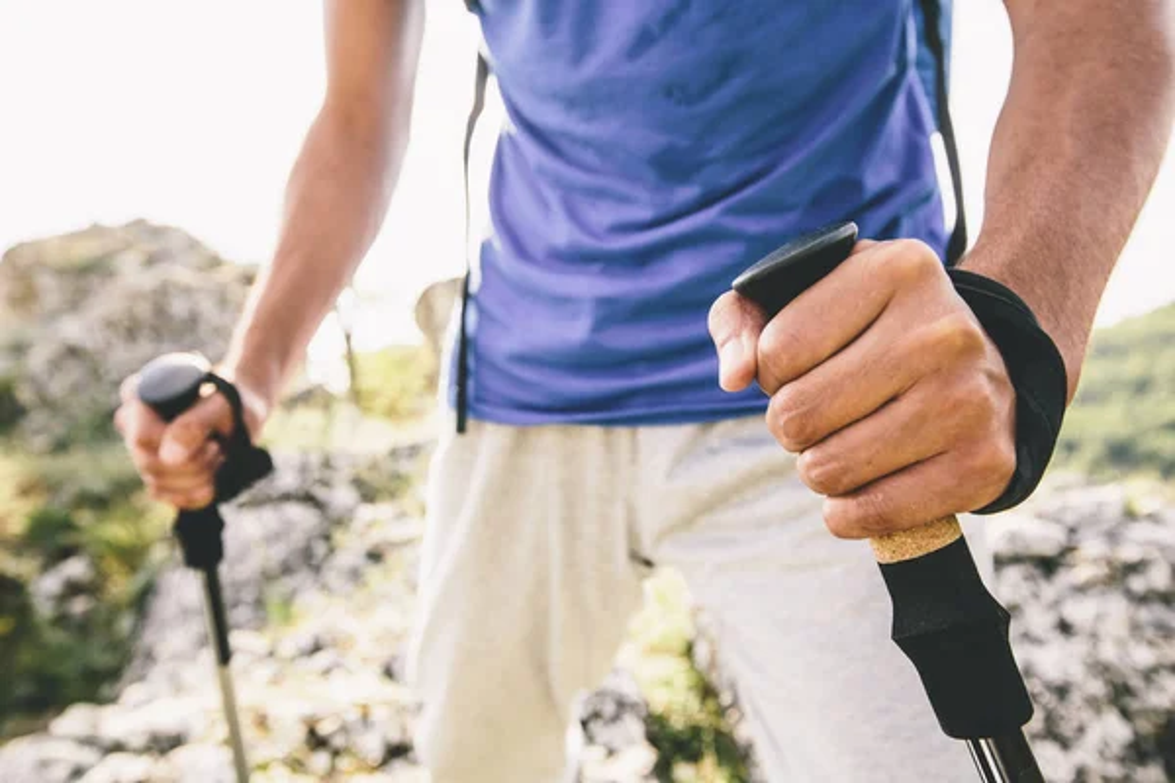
Q: what depth is the cork pole grip seen at (917, 541) at
No need to be exact.
A: approx. 367 millimeters
Q: The black pole grip seen at (929, 572) or the spot at pixel (778, 637), which one's closer?
A: the black pole grip seen at (929, 572)
Q: From the viewpoint of this shot, is the spot at pixel (987, 439) under 500 millimeters away?
A: yes
Q: How much distance separates the camera from the spot at pixel (982, 472)? No need to be exact.
A: approx. 346 millimeters
Q: How far back from the lens is the spot at pixel (931, 482)? No need to be exact.
A: approx. 347 millimeters
Q: I'd like to know the distance between the cork pole grip seen at (917, 541) and the black pole grip seen at (929, 572). No need to be exact.
A: approx. 14 millimeters
